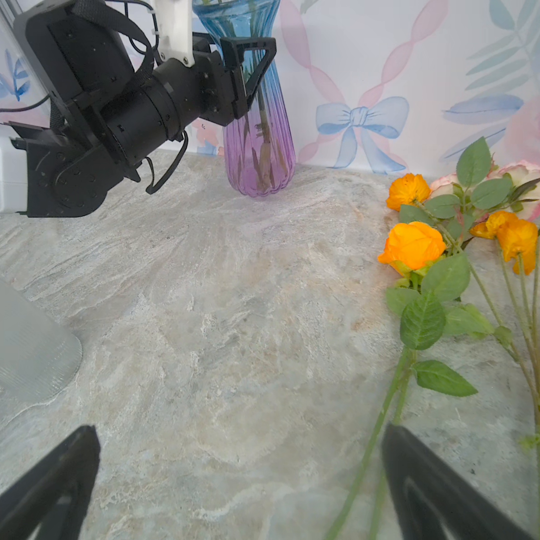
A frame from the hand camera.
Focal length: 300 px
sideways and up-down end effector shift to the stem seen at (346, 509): right 9.2 centimetres, down 19.9 centimetres
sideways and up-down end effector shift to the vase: right 2.9 centimetres, up 4.8 centimetres
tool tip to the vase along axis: 36.0 centimetres
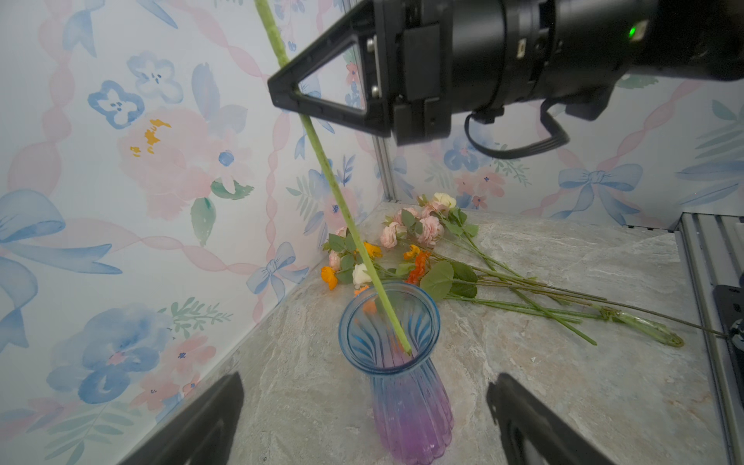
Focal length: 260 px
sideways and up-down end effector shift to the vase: right 5.6 centimetres, down 20.9 centimetres
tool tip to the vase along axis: 11.1 centimetres
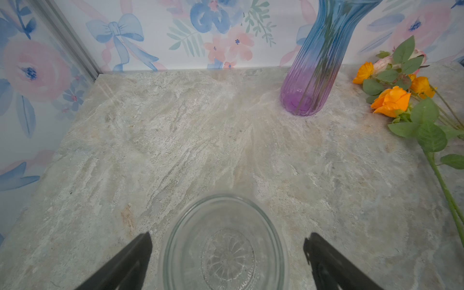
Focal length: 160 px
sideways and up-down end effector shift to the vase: right 17.1 centimetres, up 5.8 centimetres
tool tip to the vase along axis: 29.1 centimetres
